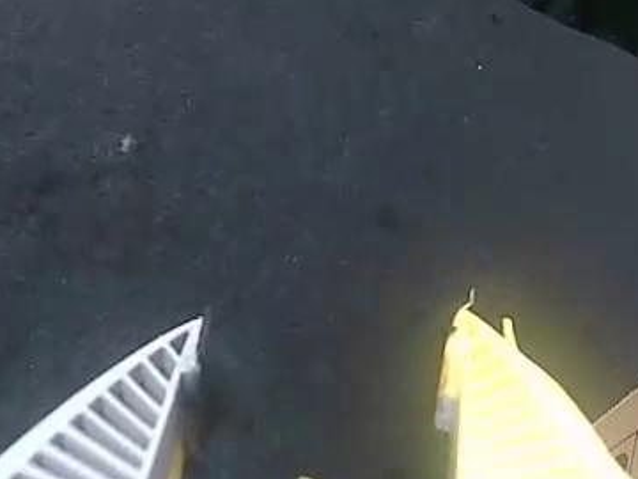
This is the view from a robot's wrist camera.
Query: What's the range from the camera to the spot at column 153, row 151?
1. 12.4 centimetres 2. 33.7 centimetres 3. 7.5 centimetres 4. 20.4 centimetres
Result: 2
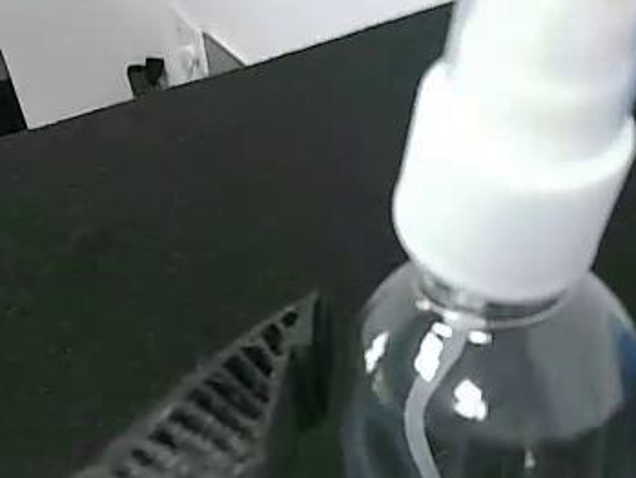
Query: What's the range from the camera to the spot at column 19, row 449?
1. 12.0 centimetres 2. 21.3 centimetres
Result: 2
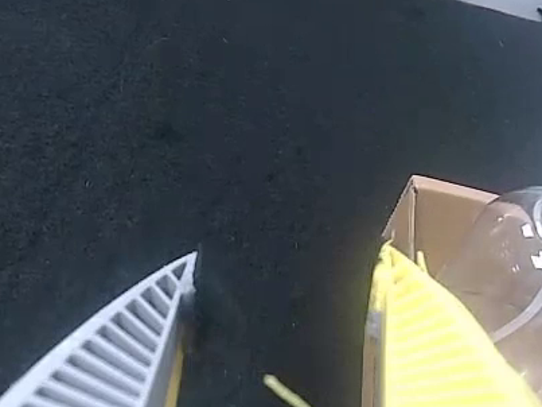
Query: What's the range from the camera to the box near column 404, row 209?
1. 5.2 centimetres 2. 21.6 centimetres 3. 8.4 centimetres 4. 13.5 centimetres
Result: 2
